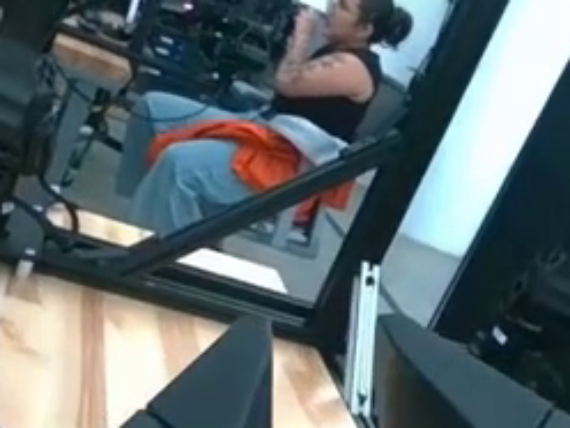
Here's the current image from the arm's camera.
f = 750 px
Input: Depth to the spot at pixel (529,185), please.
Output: 318.0 centimeters
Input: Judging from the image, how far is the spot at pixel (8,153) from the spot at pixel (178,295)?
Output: 21.0 centimeters
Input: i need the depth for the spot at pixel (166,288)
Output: 73.0 centimeters
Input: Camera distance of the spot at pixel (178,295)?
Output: 73.0 centimeters
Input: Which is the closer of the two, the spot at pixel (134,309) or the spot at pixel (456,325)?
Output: the spot at pixel (134,309)
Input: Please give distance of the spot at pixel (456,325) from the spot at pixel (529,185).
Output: 68.9 centimeters
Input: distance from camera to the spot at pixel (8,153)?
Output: 64.3 centimeters
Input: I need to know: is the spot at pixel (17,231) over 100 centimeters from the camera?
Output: no
